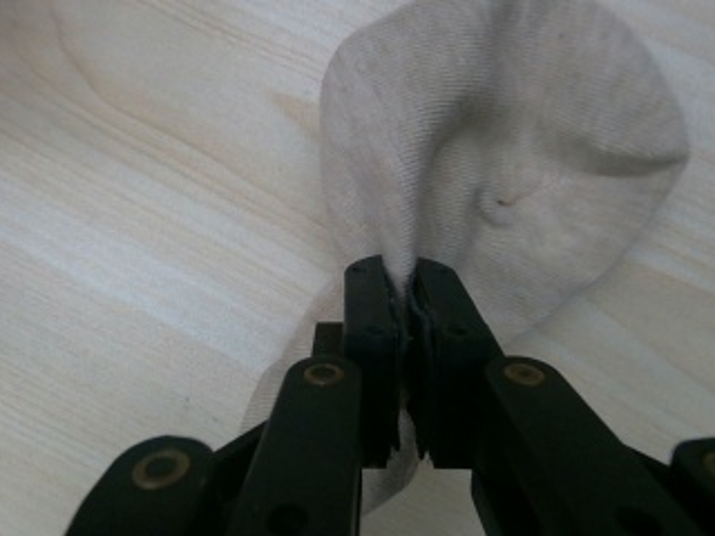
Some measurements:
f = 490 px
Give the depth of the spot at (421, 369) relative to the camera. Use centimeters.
The spot at (421, 369) sits about 8.6 cm away.

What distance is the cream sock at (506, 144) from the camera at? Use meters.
Roughly 0.104 m from the viewpoint.

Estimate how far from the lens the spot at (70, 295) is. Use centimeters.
That's 13.7 cm.

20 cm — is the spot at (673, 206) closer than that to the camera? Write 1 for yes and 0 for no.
1

